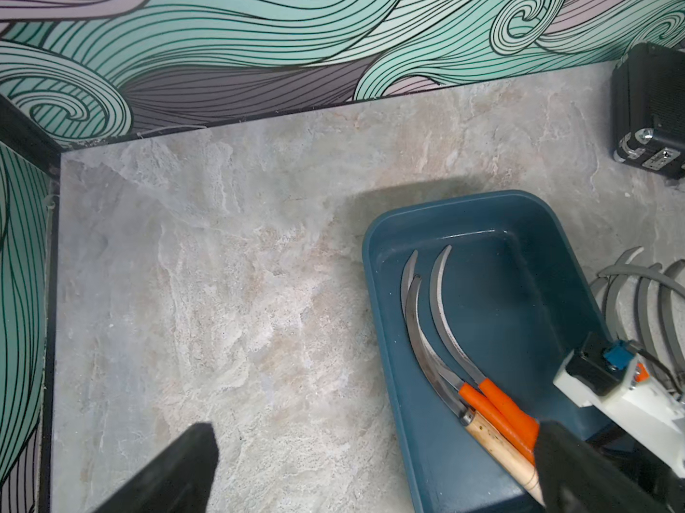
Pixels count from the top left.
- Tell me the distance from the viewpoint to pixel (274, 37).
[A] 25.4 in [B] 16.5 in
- B
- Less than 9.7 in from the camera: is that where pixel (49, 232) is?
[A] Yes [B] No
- B
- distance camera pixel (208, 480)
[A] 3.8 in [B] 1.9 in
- A
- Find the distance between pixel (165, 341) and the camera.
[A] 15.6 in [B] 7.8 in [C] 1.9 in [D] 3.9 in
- A
